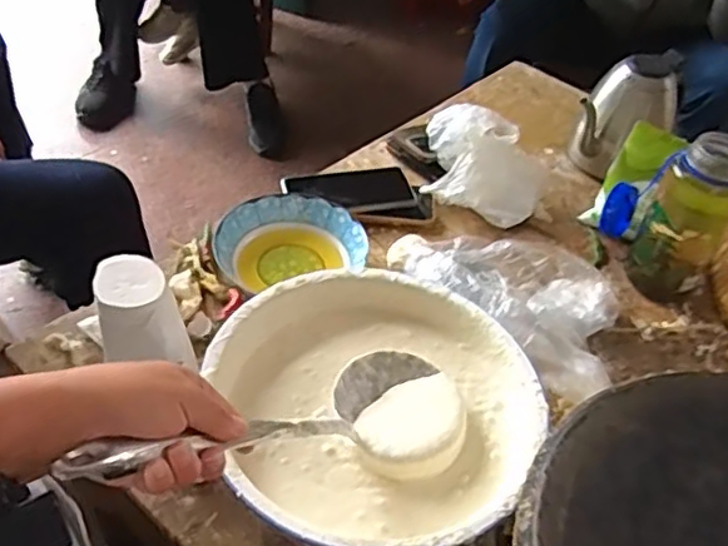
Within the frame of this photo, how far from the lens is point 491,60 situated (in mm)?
1437

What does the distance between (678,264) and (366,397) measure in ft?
1.41

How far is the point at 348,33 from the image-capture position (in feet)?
7.37

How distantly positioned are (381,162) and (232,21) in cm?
109.9

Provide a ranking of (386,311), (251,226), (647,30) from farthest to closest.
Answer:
(647,30) > (251,226) > (386,311)

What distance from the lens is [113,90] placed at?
180.8 cm

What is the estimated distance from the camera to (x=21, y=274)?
1420 mm

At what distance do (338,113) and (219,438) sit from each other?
1.62m

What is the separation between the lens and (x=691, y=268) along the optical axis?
860 mm

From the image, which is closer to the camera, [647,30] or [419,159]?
[419,159]

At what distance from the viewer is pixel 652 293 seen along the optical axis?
892 millimetres

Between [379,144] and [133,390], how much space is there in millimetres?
703

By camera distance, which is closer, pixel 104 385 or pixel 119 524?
pixel 104 385

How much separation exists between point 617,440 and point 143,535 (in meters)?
0.67

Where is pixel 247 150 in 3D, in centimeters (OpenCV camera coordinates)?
(-27.4, -28.8, 175.0)

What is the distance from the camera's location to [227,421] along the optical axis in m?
0.46

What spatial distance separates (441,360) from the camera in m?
0.72

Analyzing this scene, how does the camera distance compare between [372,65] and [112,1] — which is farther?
[372,65]

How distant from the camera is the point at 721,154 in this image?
0.79m

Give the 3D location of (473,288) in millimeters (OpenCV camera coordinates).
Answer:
(113, 16, 769)

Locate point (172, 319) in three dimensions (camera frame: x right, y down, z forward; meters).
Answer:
(-0.172, 0.042, 0.666)

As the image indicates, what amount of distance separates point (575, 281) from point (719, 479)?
0.32 m

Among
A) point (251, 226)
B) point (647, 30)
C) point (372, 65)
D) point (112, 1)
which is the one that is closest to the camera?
point (251, 226)
